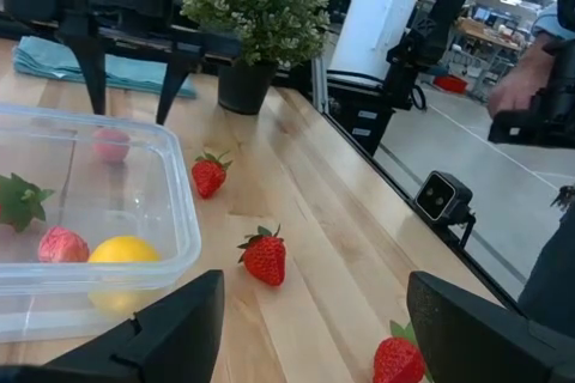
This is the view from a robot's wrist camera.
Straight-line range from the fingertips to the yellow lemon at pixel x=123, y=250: 6.1 inches.
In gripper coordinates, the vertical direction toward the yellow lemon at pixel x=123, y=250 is down.
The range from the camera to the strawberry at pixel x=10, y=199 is 10.4 inches.
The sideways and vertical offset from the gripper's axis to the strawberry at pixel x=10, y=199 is 7.8 inches left and 0.9 inches down.
